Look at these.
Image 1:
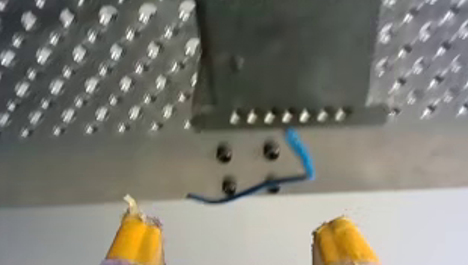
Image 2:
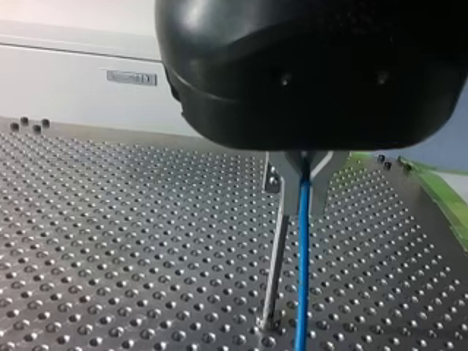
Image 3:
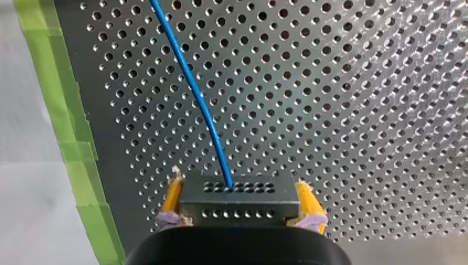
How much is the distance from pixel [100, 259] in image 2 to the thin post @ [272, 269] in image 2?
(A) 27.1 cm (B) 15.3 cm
(B) 15.3 cm
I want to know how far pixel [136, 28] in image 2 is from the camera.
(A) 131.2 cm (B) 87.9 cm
(A) 131.2 cm
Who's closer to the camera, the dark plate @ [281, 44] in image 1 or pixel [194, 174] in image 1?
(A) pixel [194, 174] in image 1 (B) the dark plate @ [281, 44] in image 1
(B) the dark plate @ [281, 44] in image 1
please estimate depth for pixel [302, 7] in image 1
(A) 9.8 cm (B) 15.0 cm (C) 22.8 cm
(C) 22.8 cm
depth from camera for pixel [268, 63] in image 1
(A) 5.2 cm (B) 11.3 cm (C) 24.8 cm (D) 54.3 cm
(C) 24.8 cm
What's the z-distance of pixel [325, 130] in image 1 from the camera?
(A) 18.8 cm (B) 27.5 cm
(B) 27.5 cm
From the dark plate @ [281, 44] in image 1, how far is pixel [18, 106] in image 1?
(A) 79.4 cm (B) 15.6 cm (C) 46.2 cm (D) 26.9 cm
(B) 15.6 cm
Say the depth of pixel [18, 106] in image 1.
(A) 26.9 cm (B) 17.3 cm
(A) 26.9 cm
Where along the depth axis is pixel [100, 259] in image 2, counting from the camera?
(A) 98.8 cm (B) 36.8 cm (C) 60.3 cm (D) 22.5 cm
(B) 36.8 cm
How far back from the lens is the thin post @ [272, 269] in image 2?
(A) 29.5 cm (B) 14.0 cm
(A) 29.5 cm
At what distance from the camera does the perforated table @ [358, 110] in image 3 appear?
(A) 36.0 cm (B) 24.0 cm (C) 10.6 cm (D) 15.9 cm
(A) 36.0 cm
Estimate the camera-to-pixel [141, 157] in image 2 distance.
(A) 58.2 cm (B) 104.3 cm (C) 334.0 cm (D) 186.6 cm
(A) 58.2 cm
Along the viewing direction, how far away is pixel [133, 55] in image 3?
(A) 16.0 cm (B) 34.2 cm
(B) 34.2 cm
